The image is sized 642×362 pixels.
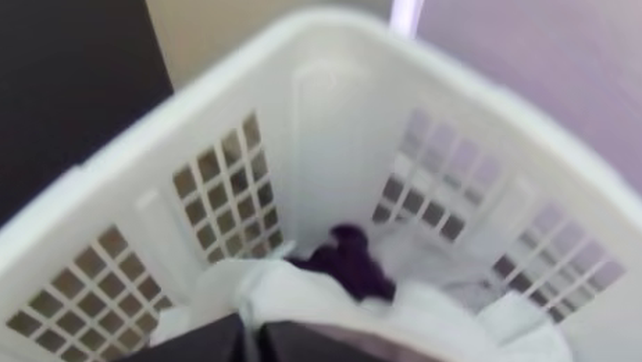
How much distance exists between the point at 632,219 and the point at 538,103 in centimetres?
25.5

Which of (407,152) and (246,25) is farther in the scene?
(246,25)

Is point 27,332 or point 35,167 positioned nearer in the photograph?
point 27,332

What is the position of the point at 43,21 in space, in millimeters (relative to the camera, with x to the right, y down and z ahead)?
(-464, -282, 690)

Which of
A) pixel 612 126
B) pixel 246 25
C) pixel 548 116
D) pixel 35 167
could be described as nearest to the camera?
pixel 612 126

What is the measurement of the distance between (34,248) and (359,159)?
27.1 centimetres

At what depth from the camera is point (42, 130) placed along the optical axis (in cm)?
81.7

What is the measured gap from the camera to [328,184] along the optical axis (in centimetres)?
44.0

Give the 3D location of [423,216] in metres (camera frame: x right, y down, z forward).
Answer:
(0.090, 0.030, 0.415)

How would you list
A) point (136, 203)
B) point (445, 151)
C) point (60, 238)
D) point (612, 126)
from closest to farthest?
1. point (60, 238)
2. point (136, 203)
3. point (445, 151)
4. point (612, 126)

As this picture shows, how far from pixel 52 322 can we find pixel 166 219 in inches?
4.31

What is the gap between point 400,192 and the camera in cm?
41.5

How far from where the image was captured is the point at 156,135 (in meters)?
0.282

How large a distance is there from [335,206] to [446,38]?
0.240m

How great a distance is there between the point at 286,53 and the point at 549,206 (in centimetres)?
22.1

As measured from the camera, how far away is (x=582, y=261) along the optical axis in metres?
0.318

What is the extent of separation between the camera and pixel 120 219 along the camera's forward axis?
0.285 metres

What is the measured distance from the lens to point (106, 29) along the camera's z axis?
820 millimetres

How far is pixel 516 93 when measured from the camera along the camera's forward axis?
51.1cm

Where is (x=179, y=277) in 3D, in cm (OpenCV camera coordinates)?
(-11.5, 8.0, 37.8)

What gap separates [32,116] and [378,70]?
71.9cm

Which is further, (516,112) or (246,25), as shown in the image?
(246,25)

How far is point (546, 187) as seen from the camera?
310mm
